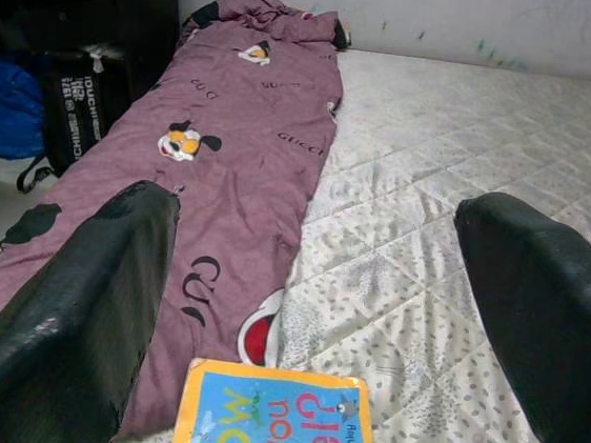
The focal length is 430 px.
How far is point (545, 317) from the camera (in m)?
0.070
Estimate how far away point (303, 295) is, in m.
0.540
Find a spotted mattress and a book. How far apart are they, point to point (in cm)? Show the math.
Spotted mattress: at (434, 135), depth ≈ 92.2 cm
Book: at (233, 403), depth ≈ 40.4 cm
Difference across the image ≈ 48.8 cm
Depth difference = 92.2 - 40.4 = 51.8 cm
Distance = √(difference across the image² + depth difference²) = √(48.8² + 51.8²) = 71.2 cm
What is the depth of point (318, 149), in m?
0.815
